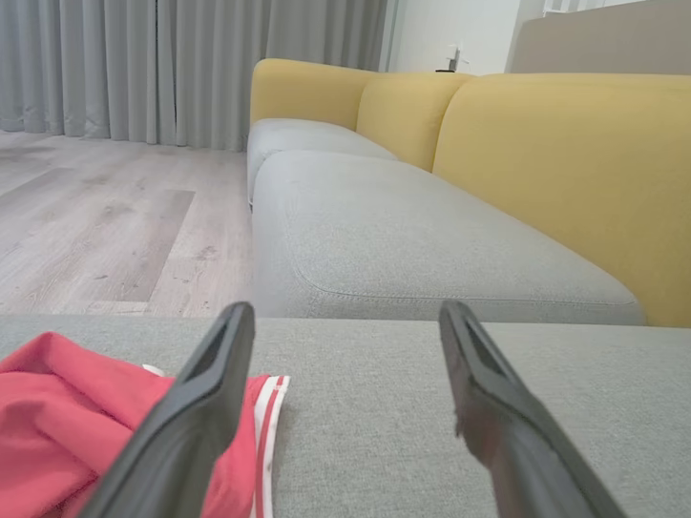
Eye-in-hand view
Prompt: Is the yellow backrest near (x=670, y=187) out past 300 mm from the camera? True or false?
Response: true

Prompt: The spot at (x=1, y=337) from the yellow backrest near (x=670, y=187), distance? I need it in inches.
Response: 35.0 in

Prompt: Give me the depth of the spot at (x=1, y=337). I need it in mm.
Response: 353 mm

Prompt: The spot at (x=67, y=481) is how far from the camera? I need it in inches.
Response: 6.4 in

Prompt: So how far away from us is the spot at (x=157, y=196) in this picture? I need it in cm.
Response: 209.0 cm

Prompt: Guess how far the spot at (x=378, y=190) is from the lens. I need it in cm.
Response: 104.4 cm

